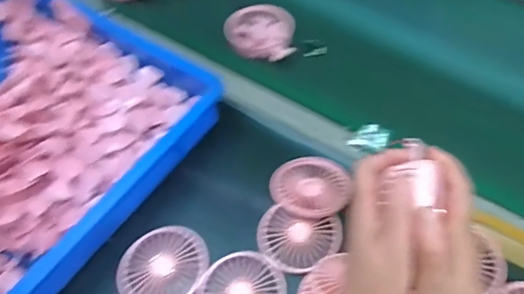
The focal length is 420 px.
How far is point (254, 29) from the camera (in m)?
0.617
